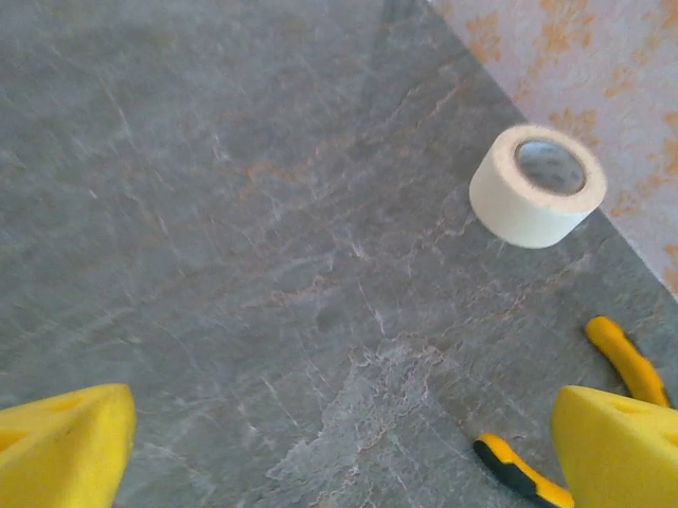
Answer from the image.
Measured from the camera, the spot at [66, 454] is seven centimetres away.
A string stretched from the spot at [588, 345] to the spot at [66, 454] would measure twenty-three centimetres.
The range from the camera to the spot at [588, 345] is twenty-two centimetres.
In terms of distance to the camera, between the spot at [535, 157] and the spot at [174, 391] the larger belongs to the spot at [535, 157].
The spot at [262, 399] appears at a camera distance of eighteen centimetres.
